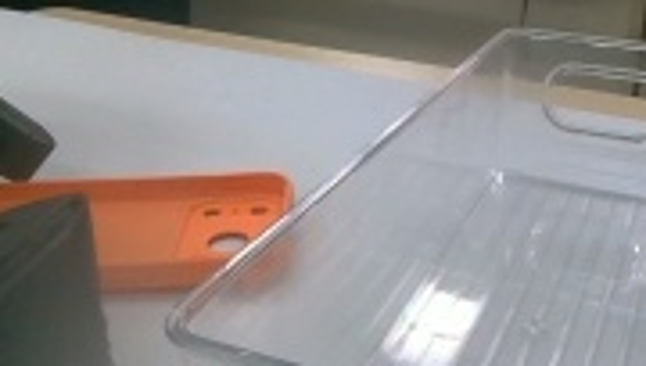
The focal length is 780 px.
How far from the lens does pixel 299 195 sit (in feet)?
1.22

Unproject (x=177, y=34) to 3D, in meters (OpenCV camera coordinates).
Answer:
(-0.127, -0.133, 0.708)

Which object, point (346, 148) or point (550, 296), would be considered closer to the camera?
point (550, 296)

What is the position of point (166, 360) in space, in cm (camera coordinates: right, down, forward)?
(-5.0, 5.8, 26.3)

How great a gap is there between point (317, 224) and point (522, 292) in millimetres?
121

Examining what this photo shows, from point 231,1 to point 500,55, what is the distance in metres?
1.57

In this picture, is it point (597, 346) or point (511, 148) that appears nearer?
point (597, 346)

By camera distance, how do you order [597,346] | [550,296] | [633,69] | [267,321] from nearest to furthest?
[267,321] → [597,346] → [550,296] → [633,69]

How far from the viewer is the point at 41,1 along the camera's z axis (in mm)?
1633

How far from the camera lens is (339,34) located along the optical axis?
5.708 ft

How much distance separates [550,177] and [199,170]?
0.17 meters

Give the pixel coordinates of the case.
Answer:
(98,227)

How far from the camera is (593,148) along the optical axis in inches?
14.42

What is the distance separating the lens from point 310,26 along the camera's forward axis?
1.77 m

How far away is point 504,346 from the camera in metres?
0.26

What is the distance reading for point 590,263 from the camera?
30.5cm

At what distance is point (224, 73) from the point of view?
531mm

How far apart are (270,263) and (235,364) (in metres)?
0.04
